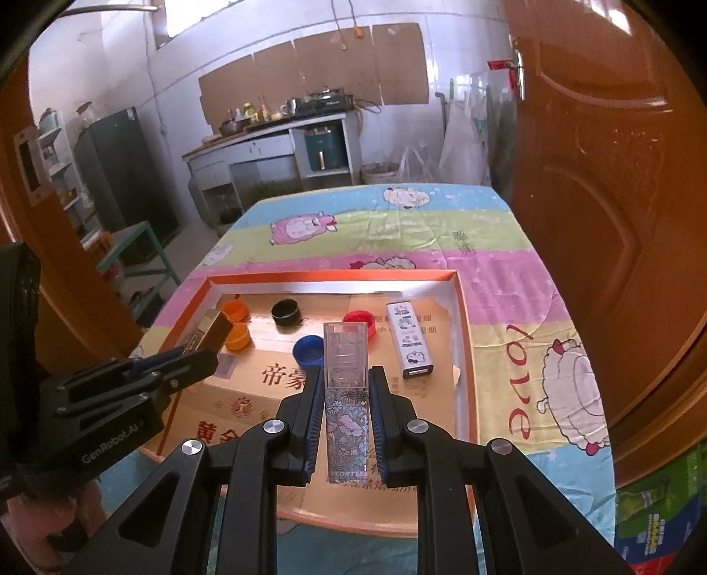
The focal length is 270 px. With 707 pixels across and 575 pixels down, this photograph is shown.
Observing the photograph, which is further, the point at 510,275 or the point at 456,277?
the point at 510,275

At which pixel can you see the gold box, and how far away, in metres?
(216, 329), 0.173 metres

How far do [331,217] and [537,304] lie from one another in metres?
0.34

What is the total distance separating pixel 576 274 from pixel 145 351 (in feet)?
2.80

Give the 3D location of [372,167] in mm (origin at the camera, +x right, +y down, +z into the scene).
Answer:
(168, -946, 1748)

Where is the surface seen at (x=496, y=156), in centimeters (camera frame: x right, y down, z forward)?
(80.6, -79.4, 117.0)

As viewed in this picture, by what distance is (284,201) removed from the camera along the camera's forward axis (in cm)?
56.0

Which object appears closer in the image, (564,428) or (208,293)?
(564,428)

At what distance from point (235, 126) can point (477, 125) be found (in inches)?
57.01

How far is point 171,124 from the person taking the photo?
1.74 metres

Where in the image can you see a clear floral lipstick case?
[346, 398]

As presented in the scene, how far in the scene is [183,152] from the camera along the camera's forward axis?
6.370ft

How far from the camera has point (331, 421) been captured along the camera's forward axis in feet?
0.34

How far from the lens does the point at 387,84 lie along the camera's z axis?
142.3cm

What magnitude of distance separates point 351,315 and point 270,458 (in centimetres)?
19.5

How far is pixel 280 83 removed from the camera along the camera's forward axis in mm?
1491

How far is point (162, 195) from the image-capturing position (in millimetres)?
2127

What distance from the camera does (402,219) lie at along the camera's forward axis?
0.41 meters

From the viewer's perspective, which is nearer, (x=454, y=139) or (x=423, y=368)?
(x=423, y=368)
